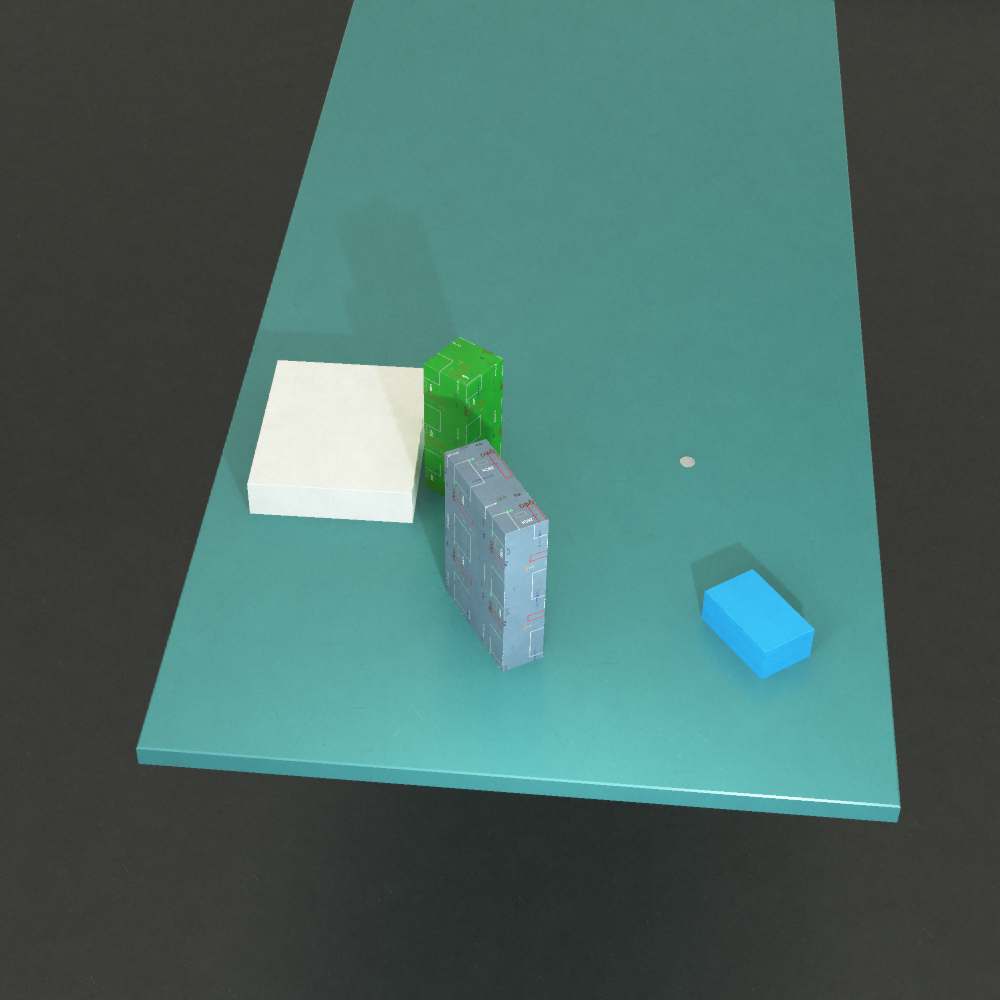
Is the spot at pixel <802, 644> in front of the spot at pixel <575, 212>, as seen from the camera? -> Yes
Is the spot at pixel <259, 409> in front of the box at <757, 624>, as seen from the camera? -> No
Does the spot at pixel <299, 391> fall at a range of less than 1.2 m from the camera? -> No
So how far away from us is the spot at pixel <268, 467> in this picture (meters)? -> 2.50 m
Estimate how far from the lens the spot at pixel <446, 421> is. Report lengths in meters. -> 2.45 m
Judging from the image, how far is the box at <757, 624> from the spot at pixel <299, 391> (meters)? -> 0.71 m
How far does the spot at pixel <438, 465> lie from the point of view of this shot (meters)? -> 2.51 m
